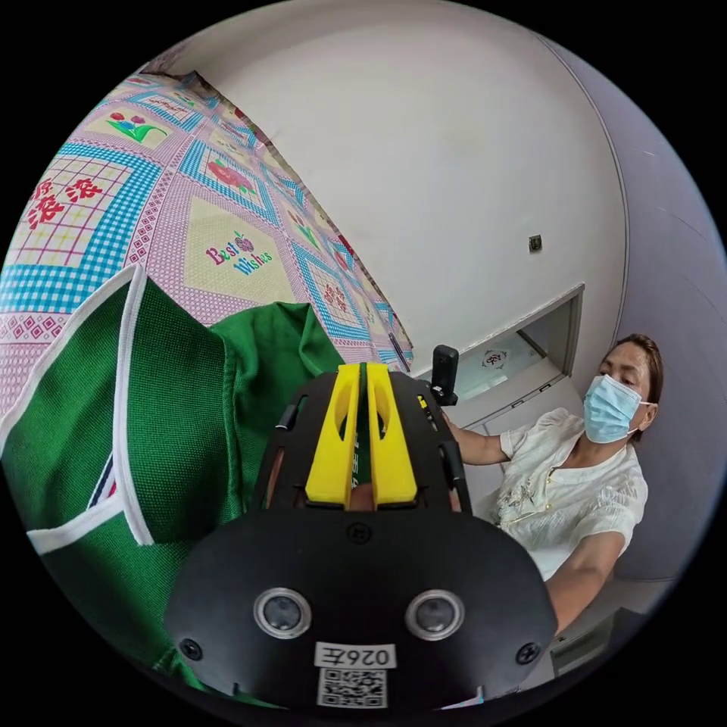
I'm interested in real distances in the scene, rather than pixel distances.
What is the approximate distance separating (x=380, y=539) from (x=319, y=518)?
17mm

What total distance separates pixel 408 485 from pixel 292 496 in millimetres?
38

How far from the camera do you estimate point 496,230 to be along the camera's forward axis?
3.171 ft

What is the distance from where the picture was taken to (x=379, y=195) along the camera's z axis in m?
0.862

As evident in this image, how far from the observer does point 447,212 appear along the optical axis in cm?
92.0

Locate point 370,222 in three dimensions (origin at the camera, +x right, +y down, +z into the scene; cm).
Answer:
(2.2, -75.5, 94.8)

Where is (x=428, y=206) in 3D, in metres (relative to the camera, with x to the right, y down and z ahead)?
(0.325, -0.854, 0.902)

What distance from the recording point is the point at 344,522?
0.158 feet

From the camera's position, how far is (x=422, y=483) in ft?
0.210

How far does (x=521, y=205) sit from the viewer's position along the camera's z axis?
2.803 ft

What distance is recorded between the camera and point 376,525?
4.8 centimetres

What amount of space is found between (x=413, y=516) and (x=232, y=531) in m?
0.051

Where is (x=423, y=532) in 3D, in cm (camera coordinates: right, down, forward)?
(1.5, 4.3, 4.5)

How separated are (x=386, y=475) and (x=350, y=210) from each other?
3.904 feet

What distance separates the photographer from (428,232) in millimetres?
991

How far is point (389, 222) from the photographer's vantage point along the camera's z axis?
953mm

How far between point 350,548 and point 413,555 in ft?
0.052
